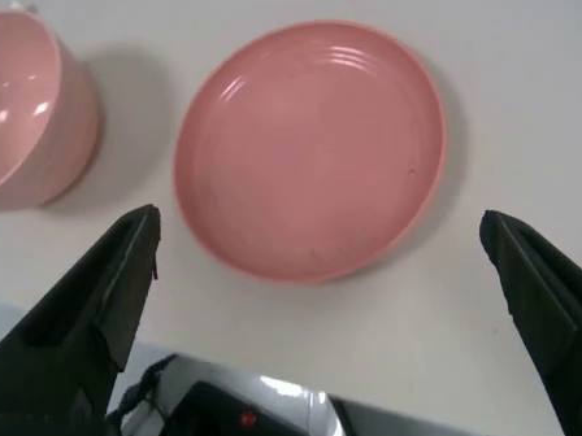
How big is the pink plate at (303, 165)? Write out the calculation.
Physical size: about 18.4 cm
Opposite edges: (257, 276), (362, 27)
Size in the image = sqrt((362 - 257)^2 + (276 - 27)^2) = 270 px
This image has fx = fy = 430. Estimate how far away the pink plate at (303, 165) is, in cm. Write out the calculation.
Distance from the camera = focal length * physical size / size in the image = 430 * 18.4 / 270 = 29.3 cm
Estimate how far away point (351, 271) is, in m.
0.253
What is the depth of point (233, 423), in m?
0.933
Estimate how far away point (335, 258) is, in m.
0.266
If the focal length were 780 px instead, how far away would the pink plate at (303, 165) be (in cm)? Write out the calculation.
Distance from the camera = focal length * physical size / size in the image = 780 * 18.4 / 270 = 53.2 cm
